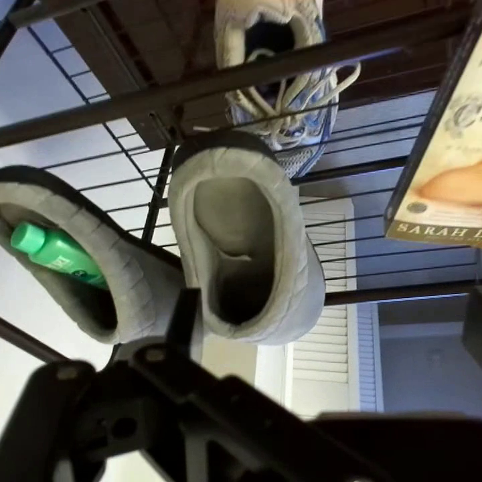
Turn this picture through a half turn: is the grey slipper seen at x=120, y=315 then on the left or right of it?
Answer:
Right.
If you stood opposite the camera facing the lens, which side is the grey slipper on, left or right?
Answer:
Right.
